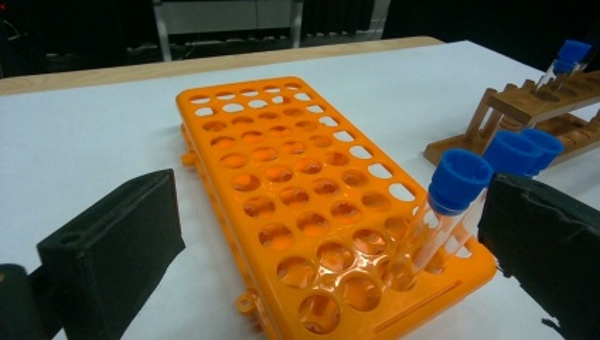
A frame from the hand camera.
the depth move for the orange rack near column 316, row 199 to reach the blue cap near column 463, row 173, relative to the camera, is closer
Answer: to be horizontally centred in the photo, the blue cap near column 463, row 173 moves left.
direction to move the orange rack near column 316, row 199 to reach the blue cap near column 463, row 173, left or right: right
